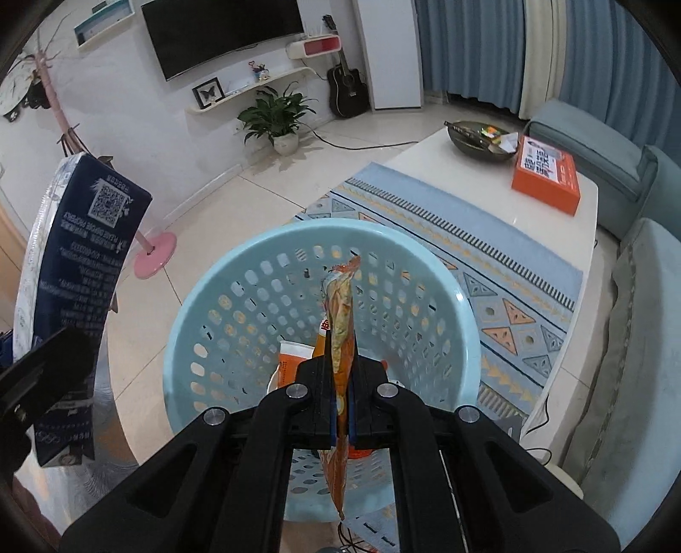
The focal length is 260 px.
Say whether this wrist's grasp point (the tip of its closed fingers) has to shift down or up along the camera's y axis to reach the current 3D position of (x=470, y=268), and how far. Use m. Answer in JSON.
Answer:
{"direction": "up", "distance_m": 0.053}

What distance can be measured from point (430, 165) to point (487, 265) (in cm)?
39.6

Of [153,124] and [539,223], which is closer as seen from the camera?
[539,223]

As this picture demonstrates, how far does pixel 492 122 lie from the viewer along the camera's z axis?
1702mm

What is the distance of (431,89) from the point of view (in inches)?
74.66

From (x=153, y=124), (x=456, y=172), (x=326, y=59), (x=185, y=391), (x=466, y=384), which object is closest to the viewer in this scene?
(x=466, y=384)

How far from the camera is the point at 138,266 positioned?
129.9 centimetres

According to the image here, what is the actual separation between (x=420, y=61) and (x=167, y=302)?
8.246ft

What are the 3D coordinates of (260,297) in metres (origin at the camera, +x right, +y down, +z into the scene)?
(-0.094, 0.024, 0.298)

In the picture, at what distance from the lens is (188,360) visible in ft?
0.690

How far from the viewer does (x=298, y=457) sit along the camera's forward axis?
0.810 ft

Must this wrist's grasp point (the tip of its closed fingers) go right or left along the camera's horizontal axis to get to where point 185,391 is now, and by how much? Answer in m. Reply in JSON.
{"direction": "left", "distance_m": 0.140}

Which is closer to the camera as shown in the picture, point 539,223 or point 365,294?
point 365,294

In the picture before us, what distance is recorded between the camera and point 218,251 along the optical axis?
1.247m

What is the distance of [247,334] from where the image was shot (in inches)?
11.69

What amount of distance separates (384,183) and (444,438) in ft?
2.315

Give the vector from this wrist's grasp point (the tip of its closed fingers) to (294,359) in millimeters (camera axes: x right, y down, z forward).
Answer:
(-62, 72, 198)

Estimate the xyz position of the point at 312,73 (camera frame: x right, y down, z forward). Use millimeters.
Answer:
(-229, -1619, 1620)

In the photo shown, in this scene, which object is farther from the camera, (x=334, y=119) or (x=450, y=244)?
(x=334, y=119)

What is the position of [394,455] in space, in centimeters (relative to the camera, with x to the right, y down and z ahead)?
(1.5, 5.0, 6.0)

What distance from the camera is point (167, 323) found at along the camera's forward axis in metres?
1.034

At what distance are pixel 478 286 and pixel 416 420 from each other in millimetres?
464

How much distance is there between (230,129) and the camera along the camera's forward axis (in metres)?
1.478

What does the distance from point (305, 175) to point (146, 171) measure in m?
1.053

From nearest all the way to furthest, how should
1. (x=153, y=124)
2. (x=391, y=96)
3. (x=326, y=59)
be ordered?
(x=153, y=124) → (x=326, y=59) → (x=391, y=96)

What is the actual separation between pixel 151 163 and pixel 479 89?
2.599 metres

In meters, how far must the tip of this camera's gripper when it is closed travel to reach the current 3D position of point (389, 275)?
0.144
